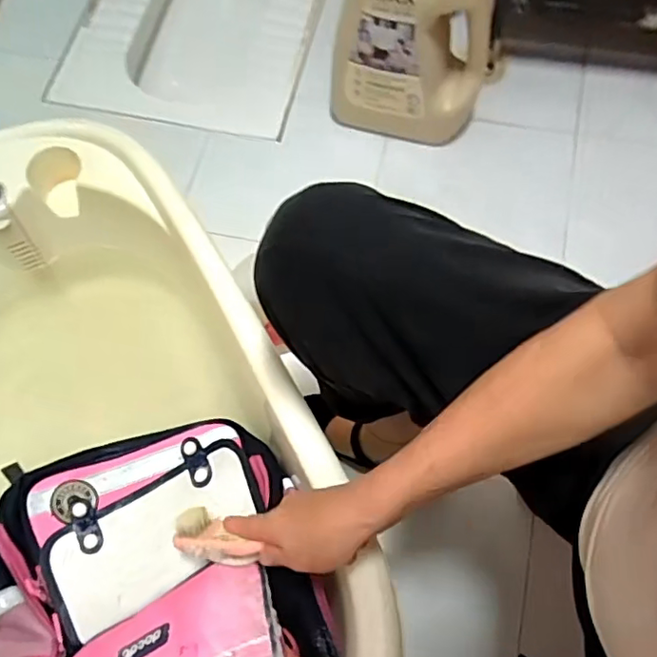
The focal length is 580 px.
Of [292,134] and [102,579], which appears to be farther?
[292,134]

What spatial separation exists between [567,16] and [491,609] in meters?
0.868

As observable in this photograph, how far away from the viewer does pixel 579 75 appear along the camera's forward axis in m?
1.074

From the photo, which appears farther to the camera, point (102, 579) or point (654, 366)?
point (102, 579)

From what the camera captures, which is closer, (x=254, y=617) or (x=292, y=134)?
(x=254, y=617)

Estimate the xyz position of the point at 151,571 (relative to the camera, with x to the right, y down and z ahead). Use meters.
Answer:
(-0.175, 0.241, 0.531)

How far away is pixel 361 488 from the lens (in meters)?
0.382

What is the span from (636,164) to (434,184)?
1.083 feet

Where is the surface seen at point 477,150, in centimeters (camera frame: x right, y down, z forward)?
(24.4, -28.6, 103.5)

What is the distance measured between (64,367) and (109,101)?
509 millimetres

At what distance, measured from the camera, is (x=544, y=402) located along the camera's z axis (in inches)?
13.19

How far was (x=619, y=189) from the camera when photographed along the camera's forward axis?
104.0 centimetres

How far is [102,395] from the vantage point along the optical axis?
77.8 centimetres

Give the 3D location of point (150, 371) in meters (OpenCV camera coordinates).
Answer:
(-0.251, 0.063, 0.792)

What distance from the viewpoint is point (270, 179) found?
3.380 feet

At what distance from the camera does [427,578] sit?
0.697m

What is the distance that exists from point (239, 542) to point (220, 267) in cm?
29.3

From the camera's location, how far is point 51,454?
726 millimetres

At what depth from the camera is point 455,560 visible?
27.93 inches

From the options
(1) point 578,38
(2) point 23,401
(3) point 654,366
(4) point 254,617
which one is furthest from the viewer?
(1) point 578,38

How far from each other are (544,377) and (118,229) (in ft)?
2.057

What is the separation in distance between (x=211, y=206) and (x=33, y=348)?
0.378 meters

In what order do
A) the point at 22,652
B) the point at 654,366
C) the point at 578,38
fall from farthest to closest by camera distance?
1. the point at 578,38
2. the point at 22,652
3. the point at 654,366
